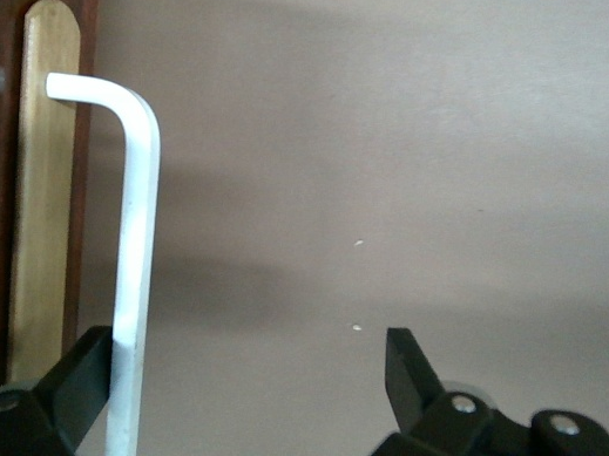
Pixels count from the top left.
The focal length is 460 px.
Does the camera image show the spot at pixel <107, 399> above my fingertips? No.
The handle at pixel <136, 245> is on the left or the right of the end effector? Left, I think.
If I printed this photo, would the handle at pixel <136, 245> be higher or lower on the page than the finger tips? In the photo, the handle at pixel <136, 245> appears higher than the finger tips.
